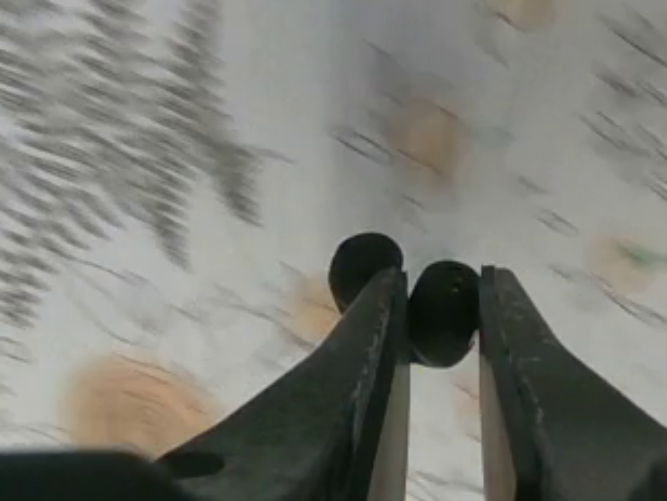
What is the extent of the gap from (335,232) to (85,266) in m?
0.057

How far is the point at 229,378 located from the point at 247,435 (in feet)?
0.392

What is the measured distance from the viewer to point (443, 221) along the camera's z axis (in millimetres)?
175

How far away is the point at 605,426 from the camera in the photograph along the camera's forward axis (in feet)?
0.275

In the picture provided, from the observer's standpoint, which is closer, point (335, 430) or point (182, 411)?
point (335, 430)

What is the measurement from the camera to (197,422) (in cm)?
21.2

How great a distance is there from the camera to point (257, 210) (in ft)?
0.612

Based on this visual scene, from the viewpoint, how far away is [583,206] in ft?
0.542

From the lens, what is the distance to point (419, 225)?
0.177 meters

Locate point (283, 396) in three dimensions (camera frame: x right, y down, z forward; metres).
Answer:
(-0.005, 0.015, 0.097)

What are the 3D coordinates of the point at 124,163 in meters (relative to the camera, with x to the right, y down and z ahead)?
(-0.041, -0.018, 0.192)

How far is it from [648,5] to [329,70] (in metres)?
0.058

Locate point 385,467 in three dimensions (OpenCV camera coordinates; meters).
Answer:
(0.005, 0.022, 0.095)

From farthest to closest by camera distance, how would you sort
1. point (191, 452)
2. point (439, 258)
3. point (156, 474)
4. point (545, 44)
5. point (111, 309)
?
point (111, 309) > point (439, 258) > point (545, 44) > point (191, 452) > point (156, 474)

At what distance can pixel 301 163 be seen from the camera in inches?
7.07

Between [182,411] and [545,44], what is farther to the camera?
[182,411]

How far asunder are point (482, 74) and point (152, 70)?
64 millimetres

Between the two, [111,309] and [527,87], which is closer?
[527,87]

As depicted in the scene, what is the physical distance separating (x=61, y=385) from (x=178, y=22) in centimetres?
9.0

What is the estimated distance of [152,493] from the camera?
0.124ft

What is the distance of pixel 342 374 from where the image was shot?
101 millimetres

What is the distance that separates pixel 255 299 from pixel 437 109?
56mm

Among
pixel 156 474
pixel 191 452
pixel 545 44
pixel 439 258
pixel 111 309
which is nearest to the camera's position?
pixel 156 474
